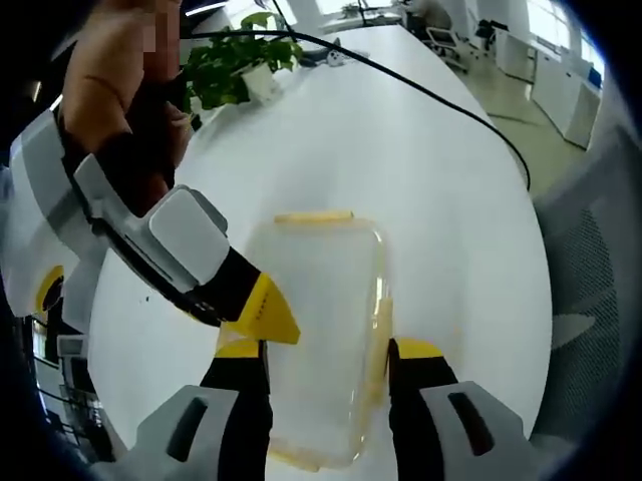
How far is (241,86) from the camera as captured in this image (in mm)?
403

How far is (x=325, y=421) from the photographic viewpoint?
0.144 m

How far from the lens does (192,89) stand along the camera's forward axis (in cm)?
35.8

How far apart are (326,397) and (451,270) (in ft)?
0.544

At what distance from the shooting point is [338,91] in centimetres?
38.8

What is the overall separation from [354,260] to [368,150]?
0.523 feet

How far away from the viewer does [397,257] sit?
0.198 metres

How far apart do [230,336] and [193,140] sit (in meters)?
0.656

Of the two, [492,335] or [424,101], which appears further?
[424,101]

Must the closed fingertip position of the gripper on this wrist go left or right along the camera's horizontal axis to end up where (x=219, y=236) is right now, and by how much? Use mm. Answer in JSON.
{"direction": "left", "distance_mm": 34}

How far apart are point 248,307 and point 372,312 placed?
0.134 m

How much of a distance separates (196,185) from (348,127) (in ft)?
1.079

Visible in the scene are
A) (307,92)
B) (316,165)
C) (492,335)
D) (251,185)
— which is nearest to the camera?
(492,335)

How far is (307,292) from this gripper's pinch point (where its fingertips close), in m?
0.087

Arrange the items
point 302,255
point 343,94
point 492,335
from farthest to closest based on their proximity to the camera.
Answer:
point 343,94 → point 302,255 → point 492,335

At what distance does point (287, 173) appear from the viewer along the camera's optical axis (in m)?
0.298

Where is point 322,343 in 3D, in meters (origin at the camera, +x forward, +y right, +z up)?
(0.182, -0.004, -0.095)

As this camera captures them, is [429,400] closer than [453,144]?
Yes

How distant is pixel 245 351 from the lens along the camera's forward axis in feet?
0.286

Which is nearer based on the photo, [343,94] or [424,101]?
[424,101]

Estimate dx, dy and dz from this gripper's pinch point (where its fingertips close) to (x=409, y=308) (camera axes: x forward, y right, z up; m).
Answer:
(0.049, 0.077, -0.009)

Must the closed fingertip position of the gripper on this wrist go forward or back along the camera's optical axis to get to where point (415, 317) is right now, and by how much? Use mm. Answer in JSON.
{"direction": "forward", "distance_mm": 44}

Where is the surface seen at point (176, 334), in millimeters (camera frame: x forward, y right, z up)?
(234, -222, -137)

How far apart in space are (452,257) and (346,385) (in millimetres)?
155

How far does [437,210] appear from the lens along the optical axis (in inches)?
8.07

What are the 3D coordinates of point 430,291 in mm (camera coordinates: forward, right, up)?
(174, 95, -45)

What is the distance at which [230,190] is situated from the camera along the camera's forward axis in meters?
0.327
